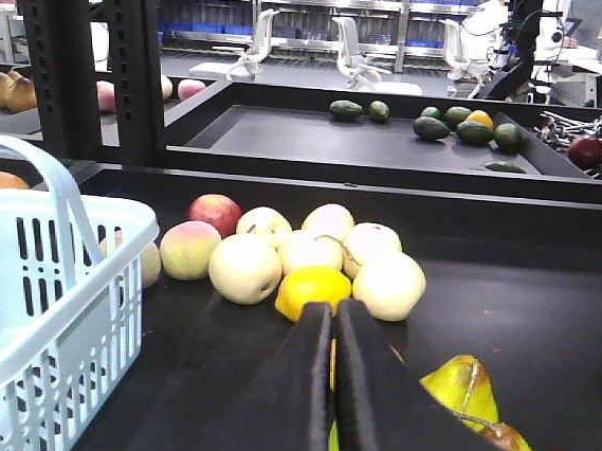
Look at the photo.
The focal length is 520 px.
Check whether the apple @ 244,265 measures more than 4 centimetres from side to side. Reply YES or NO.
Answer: YES
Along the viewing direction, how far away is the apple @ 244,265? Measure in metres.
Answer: 0.602 metres
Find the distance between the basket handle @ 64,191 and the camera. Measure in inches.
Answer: 13.7 inches
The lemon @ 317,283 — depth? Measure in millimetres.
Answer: 586 millimetres
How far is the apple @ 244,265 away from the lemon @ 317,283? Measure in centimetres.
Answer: 8.8 centimetres
